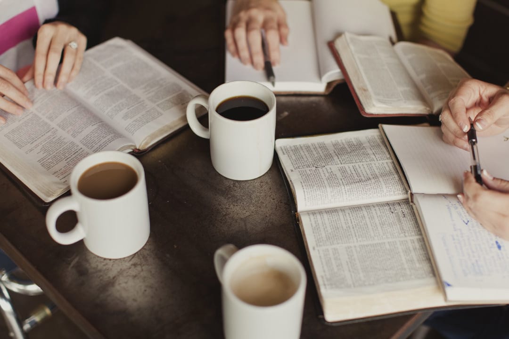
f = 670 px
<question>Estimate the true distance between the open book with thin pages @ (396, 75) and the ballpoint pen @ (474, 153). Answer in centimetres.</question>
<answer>around 21.0 centimetres</answer>
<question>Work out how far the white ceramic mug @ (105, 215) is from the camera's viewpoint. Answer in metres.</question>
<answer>around 0.744 metres</answer>
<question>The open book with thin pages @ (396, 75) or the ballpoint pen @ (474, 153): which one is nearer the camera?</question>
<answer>the ballpoint pen</answer>
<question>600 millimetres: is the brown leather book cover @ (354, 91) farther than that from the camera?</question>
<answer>yes</answer>
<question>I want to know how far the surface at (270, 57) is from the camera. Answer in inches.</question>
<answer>around 41.5 inches</answer>
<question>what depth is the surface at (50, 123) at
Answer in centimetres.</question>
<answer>around 93.8 centimetres</answer>
